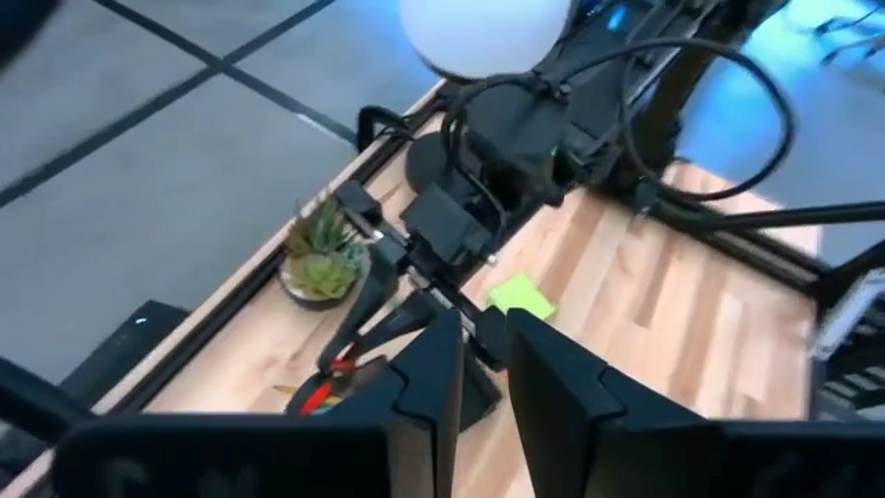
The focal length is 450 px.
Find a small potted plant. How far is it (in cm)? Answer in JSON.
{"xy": [324, 267], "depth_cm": 54.8}
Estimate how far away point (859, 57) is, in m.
3.06
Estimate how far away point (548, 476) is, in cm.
7.6
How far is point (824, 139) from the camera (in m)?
2.48
